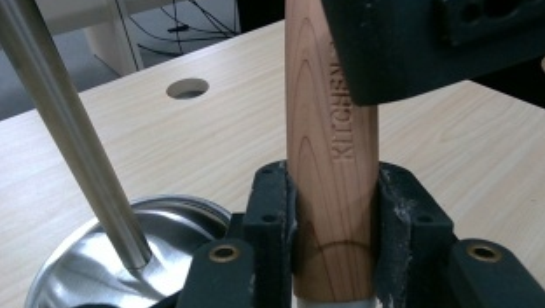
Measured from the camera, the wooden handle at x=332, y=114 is 8.1 centimeters away.
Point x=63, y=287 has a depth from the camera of 24.7 centimeters.
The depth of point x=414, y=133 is 37.6 centimeters.
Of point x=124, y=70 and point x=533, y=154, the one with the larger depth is point x=124, y=70.
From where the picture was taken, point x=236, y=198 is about 31.6 centimeters away.
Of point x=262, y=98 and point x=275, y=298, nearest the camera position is point x=275, y=298.
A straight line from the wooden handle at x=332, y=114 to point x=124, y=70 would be 154.6 centimeters long.
